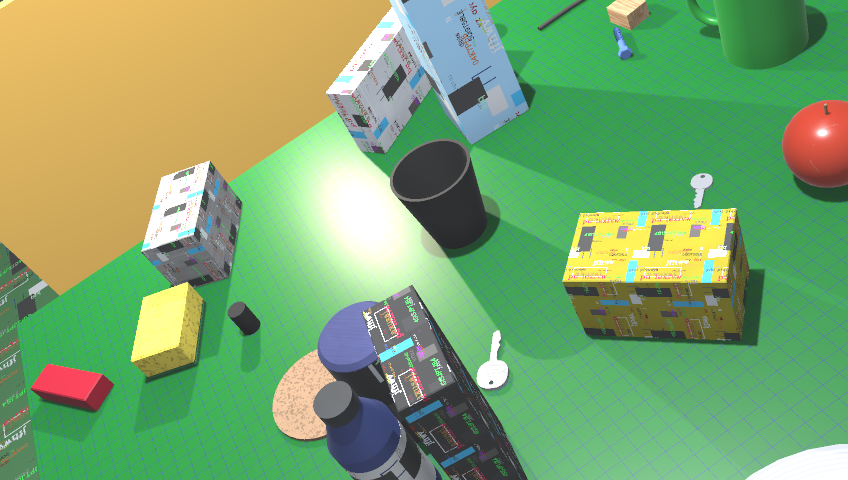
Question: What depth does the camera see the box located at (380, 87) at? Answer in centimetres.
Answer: 99.9

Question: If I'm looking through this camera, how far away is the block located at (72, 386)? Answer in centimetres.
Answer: 93.5

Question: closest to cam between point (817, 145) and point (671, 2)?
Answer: point (817, 145)

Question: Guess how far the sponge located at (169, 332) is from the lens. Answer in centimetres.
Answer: 90.6

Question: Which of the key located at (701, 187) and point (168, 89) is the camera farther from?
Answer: point (168, 89)

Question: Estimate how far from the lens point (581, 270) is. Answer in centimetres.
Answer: 70.1

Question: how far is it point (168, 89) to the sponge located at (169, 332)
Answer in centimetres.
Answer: 46.2

